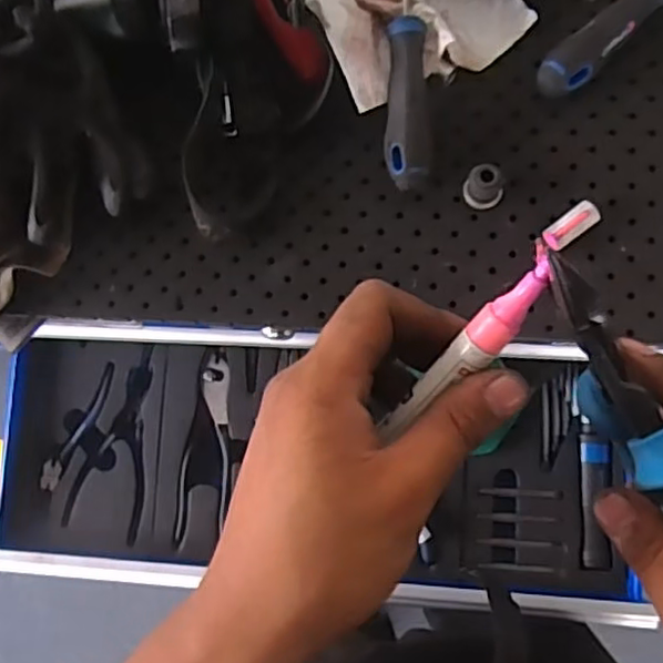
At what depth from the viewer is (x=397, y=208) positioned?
1.413 feet

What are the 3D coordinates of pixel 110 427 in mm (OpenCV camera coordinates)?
(-216, 94, 663)

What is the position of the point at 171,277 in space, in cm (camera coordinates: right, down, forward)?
(-10.1, -3.4, 43.3)

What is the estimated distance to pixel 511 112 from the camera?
1.423 feet

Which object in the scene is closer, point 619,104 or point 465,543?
point 619,104

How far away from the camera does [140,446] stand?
658mm

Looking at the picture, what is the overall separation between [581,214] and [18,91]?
0.334m

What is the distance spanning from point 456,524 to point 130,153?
41.9cm

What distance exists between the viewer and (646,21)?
1.422 ft

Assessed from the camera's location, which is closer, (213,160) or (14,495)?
(213,160)

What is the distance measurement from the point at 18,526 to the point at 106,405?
0.140m

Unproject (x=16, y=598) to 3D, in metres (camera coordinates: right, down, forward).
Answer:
(-0.640, 0.541, 1.364)

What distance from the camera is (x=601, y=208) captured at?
41.9cm

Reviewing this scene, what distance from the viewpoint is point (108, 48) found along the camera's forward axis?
0.410 m

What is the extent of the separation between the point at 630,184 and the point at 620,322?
8.3cm

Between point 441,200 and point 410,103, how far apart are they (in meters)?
0.060

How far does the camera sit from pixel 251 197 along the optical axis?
17.19 inches

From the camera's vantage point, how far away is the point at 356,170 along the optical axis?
1.436 feet

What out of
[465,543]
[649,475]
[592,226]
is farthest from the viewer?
[465,543]

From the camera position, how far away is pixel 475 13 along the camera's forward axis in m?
0.441

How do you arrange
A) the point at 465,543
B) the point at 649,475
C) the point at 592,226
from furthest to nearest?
the point at 465,543
the point at 592,226
the point at 649,475

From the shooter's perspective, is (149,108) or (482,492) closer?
(149,108)

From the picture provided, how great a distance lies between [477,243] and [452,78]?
0.338ft
